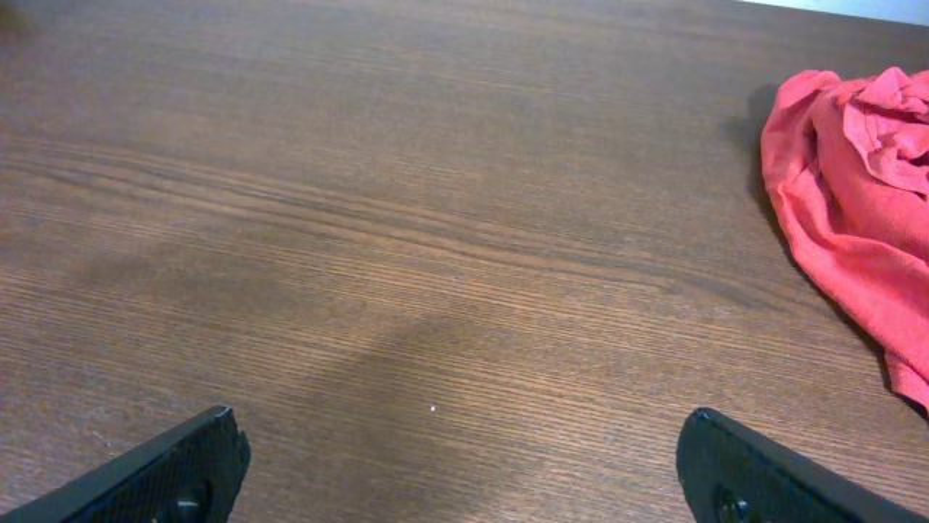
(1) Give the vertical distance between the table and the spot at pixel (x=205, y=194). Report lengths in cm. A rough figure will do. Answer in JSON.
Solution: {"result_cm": 0}
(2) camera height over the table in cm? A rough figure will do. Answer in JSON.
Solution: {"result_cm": 21}
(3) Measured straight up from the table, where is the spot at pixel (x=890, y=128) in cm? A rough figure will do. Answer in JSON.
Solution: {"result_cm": 6}
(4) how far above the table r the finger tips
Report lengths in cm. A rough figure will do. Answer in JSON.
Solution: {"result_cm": 11}
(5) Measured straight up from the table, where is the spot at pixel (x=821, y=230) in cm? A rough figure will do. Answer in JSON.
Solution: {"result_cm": 2}
